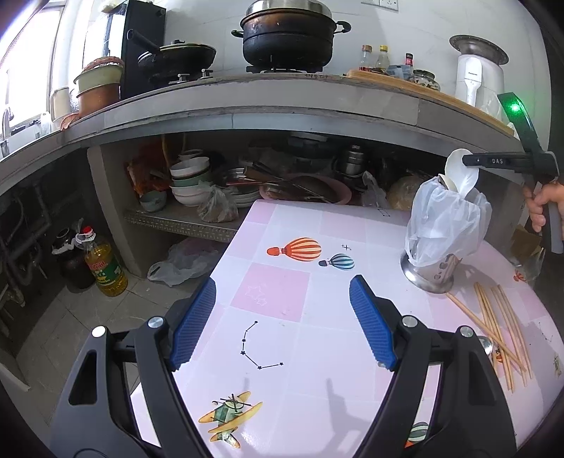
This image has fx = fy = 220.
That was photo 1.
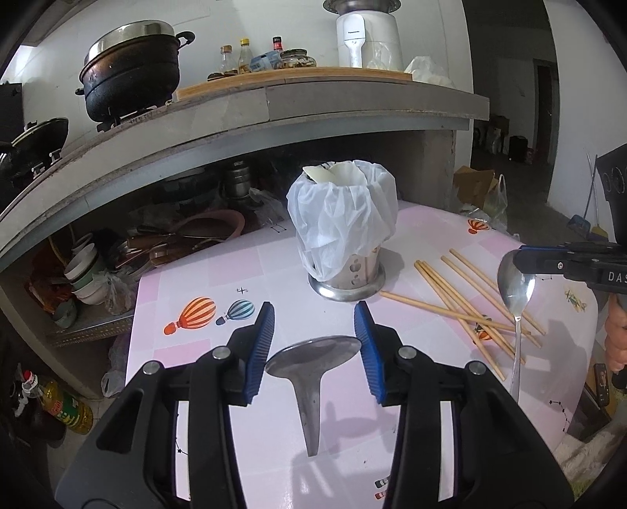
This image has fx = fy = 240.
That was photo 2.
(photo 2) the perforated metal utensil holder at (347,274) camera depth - 0.32m
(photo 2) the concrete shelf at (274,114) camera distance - 0.32m
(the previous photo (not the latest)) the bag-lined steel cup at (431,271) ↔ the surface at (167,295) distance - 0.94m
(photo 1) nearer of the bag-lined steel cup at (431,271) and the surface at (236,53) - The bag-lined steel cup at (431,271)
